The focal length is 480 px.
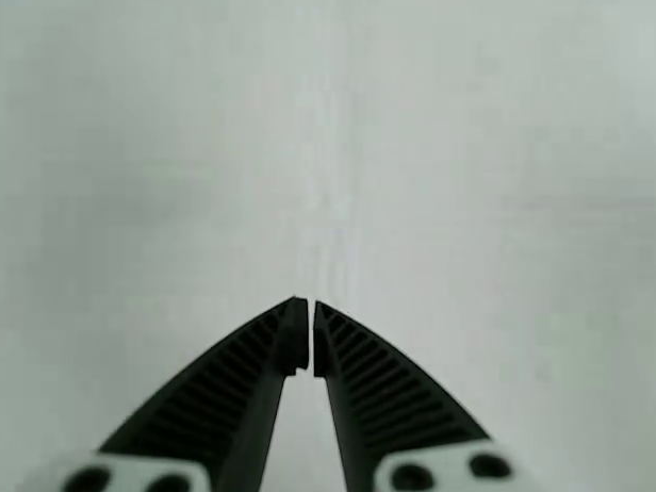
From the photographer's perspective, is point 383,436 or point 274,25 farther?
point 274,25

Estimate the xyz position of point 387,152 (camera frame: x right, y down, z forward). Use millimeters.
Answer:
(34, -53, 273)

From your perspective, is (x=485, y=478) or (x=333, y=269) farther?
(x=333, y=269)

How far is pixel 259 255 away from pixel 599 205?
0.621 ft

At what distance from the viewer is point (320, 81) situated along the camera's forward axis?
0.277 meters

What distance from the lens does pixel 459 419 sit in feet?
0.285

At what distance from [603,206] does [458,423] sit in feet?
0.706

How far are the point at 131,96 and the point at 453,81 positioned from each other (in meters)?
0.192

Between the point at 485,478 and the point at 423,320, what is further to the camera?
the point at 423,320

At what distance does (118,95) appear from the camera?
298 mm

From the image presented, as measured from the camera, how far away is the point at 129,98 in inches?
11.70

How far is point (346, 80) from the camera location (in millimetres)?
275

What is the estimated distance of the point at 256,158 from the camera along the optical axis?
286 millimetres

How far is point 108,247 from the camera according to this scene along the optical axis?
305 millimetres

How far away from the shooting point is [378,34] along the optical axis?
10.65 inches

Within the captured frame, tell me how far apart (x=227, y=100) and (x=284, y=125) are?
0.038 meters

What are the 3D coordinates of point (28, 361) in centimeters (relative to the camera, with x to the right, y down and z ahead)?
(-19.6, 7.5, 31.6)

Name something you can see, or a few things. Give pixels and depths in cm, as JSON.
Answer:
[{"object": "table", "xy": [330, 129], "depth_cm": 27.7}]
